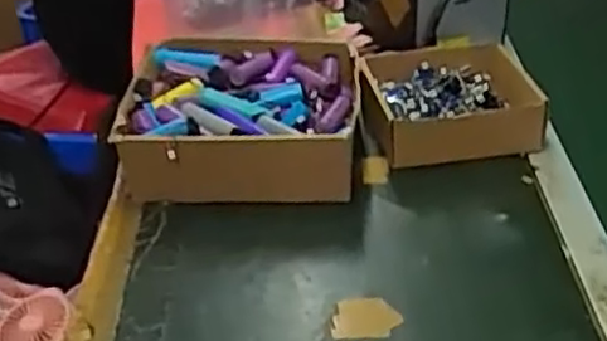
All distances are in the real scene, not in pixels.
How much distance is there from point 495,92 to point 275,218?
0.883ft

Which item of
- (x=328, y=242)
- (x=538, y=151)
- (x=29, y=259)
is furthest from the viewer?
(x=29, y=259)

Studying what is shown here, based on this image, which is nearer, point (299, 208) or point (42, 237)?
point (299, 208)

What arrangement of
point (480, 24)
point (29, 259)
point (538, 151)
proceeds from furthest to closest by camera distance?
point (29, 259), point (480, 24), point (538, 151)

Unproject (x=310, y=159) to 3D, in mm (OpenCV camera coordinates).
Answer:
(7, -9, 731)

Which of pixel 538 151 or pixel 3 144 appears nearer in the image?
pixel 538 151

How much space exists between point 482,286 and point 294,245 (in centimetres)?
16.6

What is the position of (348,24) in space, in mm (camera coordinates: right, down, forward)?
(58, -180, 1056)

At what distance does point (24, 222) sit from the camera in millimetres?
1097

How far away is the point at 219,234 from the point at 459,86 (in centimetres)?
30.8

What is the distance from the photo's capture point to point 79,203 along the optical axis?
1108mm

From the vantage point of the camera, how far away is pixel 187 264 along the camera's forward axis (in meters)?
0.702

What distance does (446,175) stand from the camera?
794 mm

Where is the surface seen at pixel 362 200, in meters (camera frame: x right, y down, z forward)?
(0.054, 0.028, 0.761)

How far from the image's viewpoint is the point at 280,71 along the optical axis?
0.863 m

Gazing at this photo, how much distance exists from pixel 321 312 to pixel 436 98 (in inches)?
12.65

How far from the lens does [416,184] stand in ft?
2.587

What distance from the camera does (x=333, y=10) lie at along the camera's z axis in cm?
109.2

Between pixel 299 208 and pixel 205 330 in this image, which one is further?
pixel 299 208

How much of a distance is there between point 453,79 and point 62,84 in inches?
29.30

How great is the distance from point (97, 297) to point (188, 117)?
0.585ft

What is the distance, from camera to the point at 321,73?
898mm

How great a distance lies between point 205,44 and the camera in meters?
0.870
